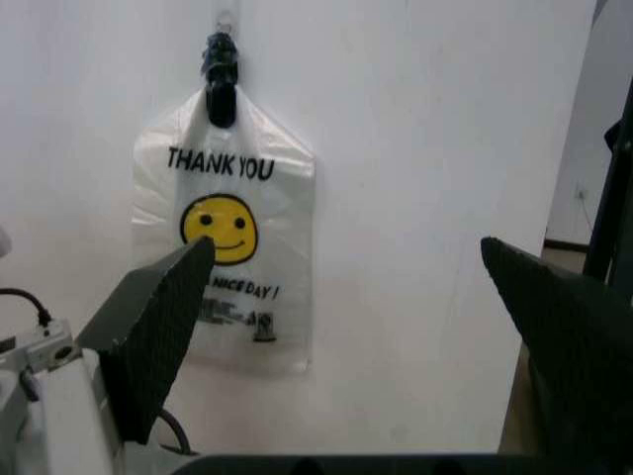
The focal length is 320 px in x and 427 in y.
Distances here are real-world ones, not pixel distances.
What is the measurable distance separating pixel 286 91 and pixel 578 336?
467 millimetres

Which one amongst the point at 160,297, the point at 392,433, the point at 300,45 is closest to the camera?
the point at 160,297

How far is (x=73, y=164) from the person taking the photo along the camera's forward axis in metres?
0.552

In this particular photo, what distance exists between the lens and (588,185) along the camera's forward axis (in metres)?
2.184

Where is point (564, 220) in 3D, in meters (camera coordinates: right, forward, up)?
(1.779, 2.264, 0.112)

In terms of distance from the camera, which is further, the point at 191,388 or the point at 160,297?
the point at 191,388

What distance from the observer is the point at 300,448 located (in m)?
0.603

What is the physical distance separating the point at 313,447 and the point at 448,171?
43.9 cm

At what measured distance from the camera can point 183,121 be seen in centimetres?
49.5

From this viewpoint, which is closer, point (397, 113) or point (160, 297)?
point (160, 297)

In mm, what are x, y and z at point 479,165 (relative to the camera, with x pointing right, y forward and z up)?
(248, 482, 85)

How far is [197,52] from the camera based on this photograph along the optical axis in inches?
19.50

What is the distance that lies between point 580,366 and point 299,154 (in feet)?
1.442

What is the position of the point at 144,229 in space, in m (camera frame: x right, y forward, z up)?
(-0.280, 0.527, 0.015)

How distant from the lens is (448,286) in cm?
52.0

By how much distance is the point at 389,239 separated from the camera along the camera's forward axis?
0.516 m

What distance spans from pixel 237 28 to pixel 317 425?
52.3cm

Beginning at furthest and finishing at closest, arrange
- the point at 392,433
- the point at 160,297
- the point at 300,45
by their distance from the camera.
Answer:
1. the point at 392,433
2. the point at 300,45
3. the point at 160,297

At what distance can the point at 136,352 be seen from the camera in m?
0.074

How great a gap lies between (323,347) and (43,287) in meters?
0.543

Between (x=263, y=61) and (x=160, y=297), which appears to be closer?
(x=160, y=297)

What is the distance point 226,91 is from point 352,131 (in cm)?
19.7

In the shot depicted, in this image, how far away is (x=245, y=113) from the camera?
492 mm
